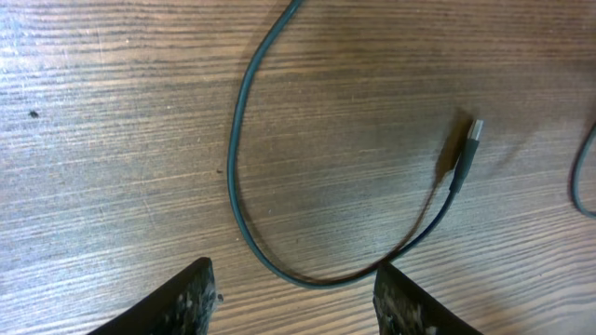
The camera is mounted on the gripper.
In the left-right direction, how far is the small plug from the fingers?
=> 11.1cm to the right, roughly.
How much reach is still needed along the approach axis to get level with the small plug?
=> 11.1cm forward.
